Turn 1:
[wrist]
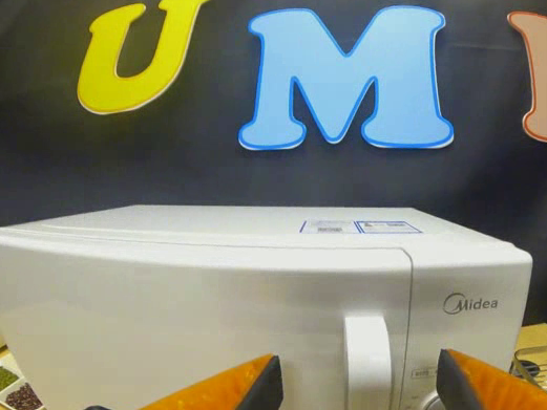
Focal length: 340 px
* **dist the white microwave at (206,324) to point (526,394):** 149 millimetres.
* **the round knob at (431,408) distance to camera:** 148 millimetres.
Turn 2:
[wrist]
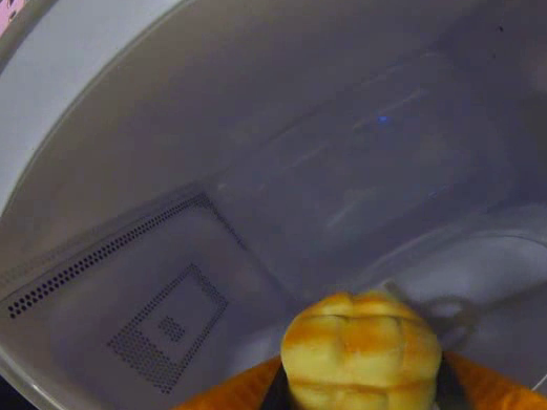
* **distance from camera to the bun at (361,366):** 98 millimetres.
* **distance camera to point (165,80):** 138 millimetres.
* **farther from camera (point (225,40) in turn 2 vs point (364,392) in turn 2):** Point (225,40) in turn 2.
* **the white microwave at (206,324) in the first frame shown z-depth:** 165 millimetres.
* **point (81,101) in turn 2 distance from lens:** 112 millimetres.
